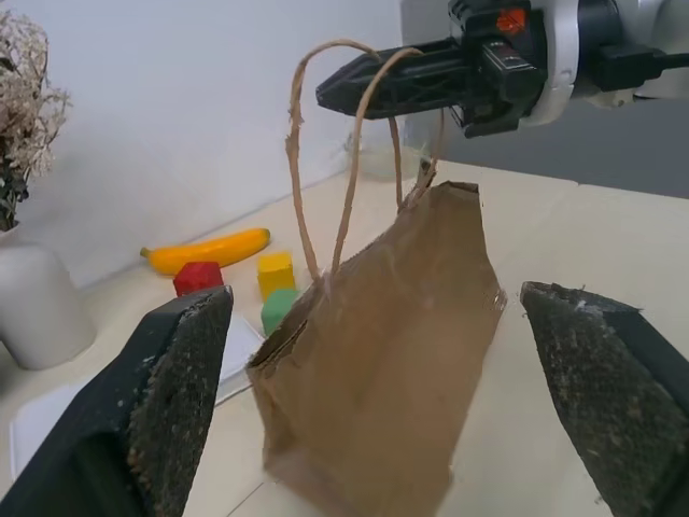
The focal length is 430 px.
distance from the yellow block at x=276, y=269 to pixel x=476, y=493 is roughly 30.2 cm
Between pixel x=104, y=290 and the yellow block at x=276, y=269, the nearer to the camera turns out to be the yellow block at x=276, y=269.
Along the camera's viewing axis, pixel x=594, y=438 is 7.6 cm out.
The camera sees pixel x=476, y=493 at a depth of 27.4 cm.
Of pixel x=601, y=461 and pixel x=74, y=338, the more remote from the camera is pixel x=74, y=338.
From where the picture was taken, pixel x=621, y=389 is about 6.8 cm away.
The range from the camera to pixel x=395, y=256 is 26.2 cm.
